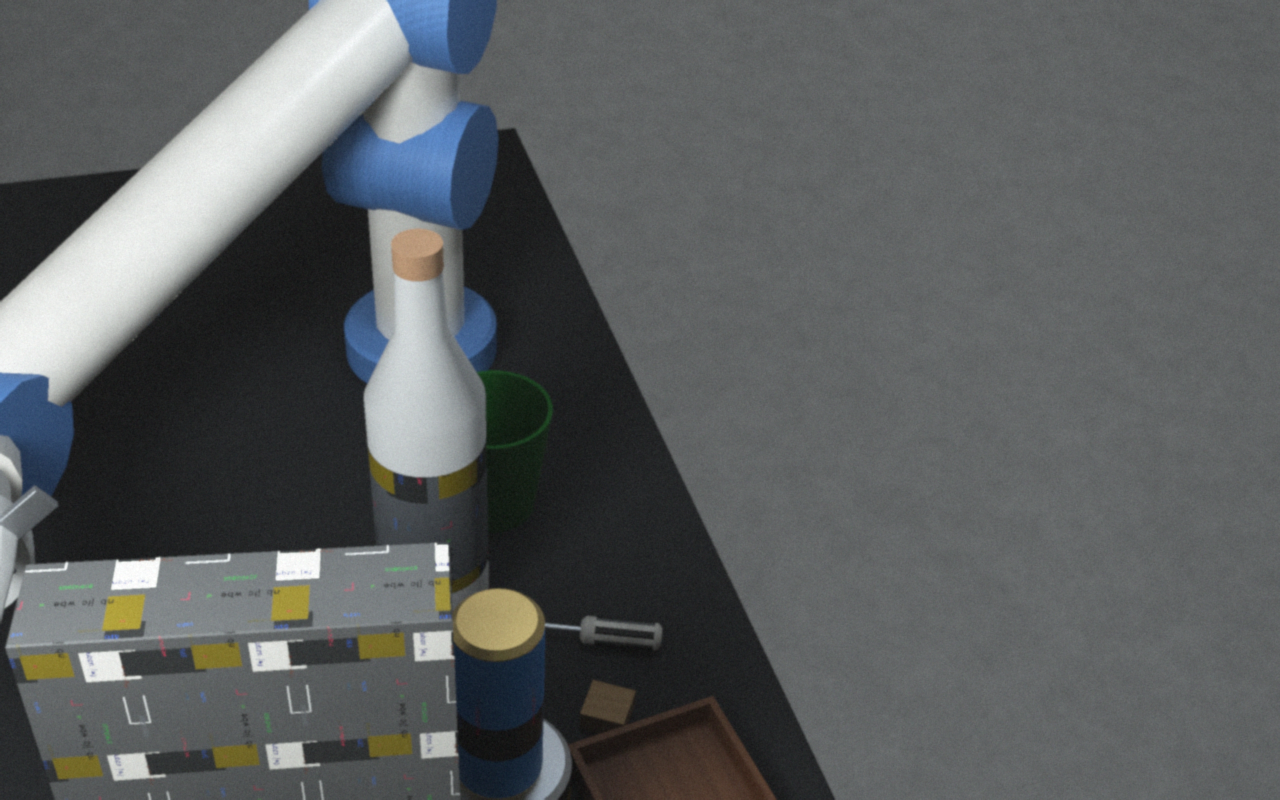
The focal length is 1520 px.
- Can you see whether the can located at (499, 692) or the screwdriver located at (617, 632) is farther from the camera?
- The screwdriver.
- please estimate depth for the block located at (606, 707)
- 99.0cm.
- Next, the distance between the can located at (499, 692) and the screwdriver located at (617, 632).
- 20.6cm.
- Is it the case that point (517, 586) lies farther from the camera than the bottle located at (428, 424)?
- Yes.
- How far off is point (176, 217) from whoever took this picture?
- 97.6cm.
